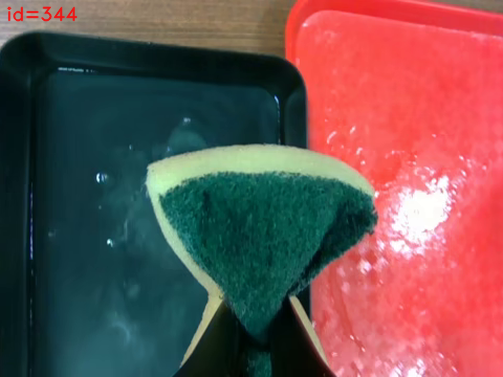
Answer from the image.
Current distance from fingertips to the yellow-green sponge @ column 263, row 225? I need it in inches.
1.2 in
